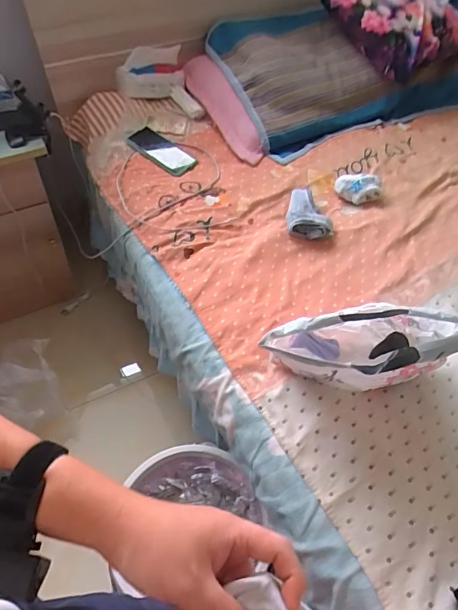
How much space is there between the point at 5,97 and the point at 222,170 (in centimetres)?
53.0

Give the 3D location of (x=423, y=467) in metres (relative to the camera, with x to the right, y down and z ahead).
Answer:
(0.250, 0.210, 0.580)

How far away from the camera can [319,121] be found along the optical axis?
111.3 centimetres

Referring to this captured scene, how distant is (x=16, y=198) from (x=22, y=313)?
357 mm

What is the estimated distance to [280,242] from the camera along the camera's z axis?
0.865 metres

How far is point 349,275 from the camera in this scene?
828 mm

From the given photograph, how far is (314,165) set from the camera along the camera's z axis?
1.038m

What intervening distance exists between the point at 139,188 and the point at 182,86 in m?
0.400

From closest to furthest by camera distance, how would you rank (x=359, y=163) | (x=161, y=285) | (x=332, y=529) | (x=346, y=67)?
(x=332, y=529) → (x=161, y=285) → (x=359, y=163) → (x=346, y=67)

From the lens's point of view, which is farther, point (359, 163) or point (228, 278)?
point (359, 163)

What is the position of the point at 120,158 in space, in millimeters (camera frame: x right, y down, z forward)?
(-247, -335, 1029)

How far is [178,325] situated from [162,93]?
0.696 m

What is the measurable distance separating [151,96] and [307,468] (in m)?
0.988

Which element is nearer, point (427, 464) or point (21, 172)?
point (427, 464)

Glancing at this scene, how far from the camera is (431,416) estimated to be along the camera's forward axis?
63.3 cm

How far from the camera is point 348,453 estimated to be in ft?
1.959

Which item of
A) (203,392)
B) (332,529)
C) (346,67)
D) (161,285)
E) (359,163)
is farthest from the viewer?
(346,67)

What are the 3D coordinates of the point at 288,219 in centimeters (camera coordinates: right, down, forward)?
(11.6, -16.7, 87.6)

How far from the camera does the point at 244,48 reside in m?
1.155

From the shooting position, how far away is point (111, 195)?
1006mm

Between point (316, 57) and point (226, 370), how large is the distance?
944 millimetres

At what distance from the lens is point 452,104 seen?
1.211 metres

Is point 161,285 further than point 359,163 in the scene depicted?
No
